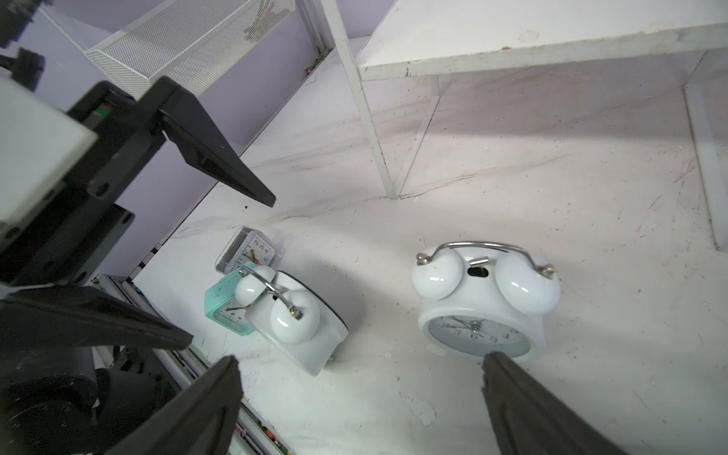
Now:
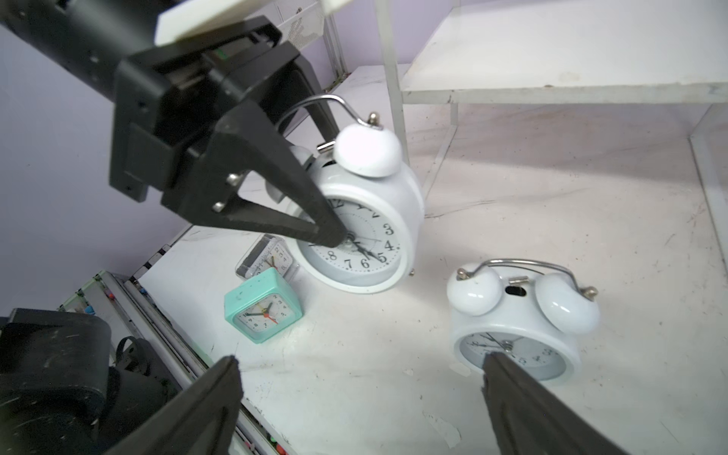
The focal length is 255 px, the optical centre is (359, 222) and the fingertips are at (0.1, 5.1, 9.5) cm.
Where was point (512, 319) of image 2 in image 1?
[474, 301]
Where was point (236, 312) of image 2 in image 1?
[215, 308]
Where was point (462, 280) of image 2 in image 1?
[421, 265]
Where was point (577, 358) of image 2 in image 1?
[541, 336]
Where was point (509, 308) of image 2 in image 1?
[470, 290]
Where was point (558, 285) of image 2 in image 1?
[517, 265]
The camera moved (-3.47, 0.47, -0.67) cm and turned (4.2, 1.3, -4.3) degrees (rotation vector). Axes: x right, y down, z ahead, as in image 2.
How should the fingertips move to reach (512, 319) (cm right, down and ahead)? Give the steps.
In image 1: (474, 301)
Lens distortion: small
Corrected for the turn = (474, 301) rotated by (-4.2, -1.3, 4.3) degrees = (463, 330)
Shift in x = 463 - 512 = -49 px
Pixels from centre = 463 - 359 = 104 px
Depth = (focal length × move right - pixels from centre × move ahead) / shift = (255 × (-3.47) - 104 × (-0.67)) / (-49) = (-884.85 - (-69.68)) / (-49) = -815.17 / (-49) = 16.6 cm
Right of the camera ≈ 10.0 cm
Down from the camera ≈ 5.9 cm
From the fingertips = (right, down, depth) - fingertips = (10.0, 5.9, 16.6) - (0.1, 5.1, 9.5) = (9.9, 0.8, 7.1) cm
Is that point where the fingertips would close? no
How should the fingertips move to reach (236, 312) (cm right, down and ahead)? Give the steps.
In image 1: (215, 308)
Lens distortion: small
Corrected for the turn = (215, 308) rotated by (-4.2, -1.3, 4.3) degrees = (196, 319)
Shift in x = 196 - 236 = -40 px
Pixels from centre = 196 - 359 = -163 px
Depth = (focal length × move right - pixels from centre × move ahead) / shift = (255 × (-3.47) - (-163) × (-0.67)) / (-40) = (-884.85 - 109.21) / (-40) = -994.06 / (-40) = 24.9 cm
Right of the camera ≈ -12.1 cm
Down from the camera ≈ 8.2 cm
From the fingertips = (right, down, depth) - fingertips = (-12.1, 8.2, 24.9) - (0.1, 5.1, 9.5) = (-12.2, 3.1, 15.4) cm
Is that point where the fingertips would close? no
